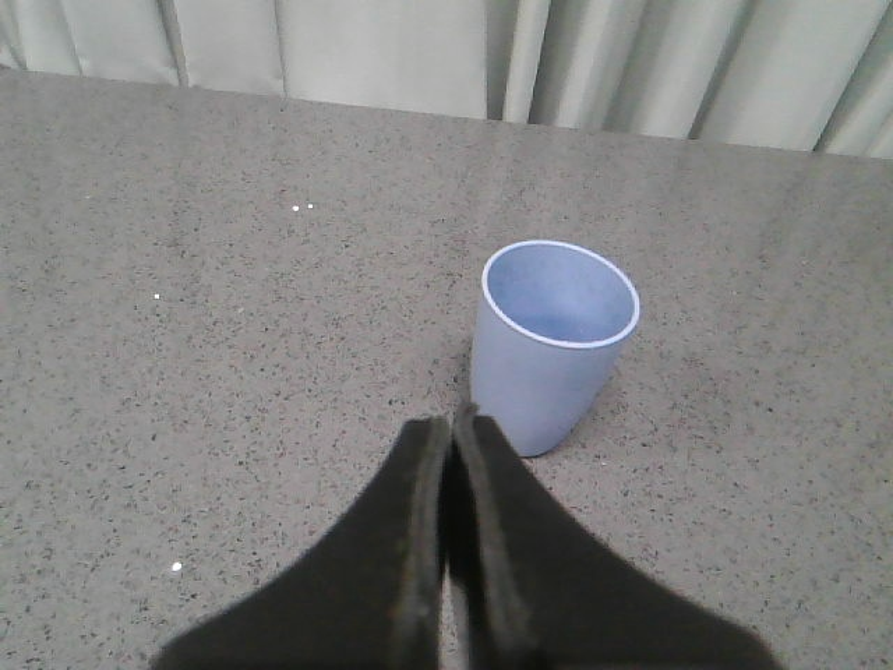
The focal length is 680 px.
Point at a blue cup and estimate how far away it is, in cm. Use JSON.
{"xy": [560, 307], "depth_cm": 38.3}
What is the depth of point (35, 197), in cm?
49.6
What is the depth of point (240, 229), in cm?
50.0
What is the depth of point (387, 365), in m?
0.42
